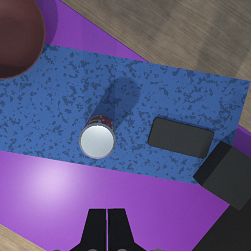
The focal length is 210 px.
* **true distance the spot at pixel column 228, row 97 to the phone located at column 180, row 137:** 0.139 m.
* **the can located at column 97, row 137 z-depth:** 0.370 m.
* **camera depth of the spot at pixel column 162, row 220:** 0.546 m.
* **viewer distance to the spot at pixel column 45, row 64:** 0.455 m.
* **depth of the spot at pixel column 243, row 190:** 0.490 m.
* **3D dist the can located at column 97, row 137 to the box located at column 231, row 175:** 0.308 m.
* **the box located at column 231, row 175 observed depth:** 0.481 m.
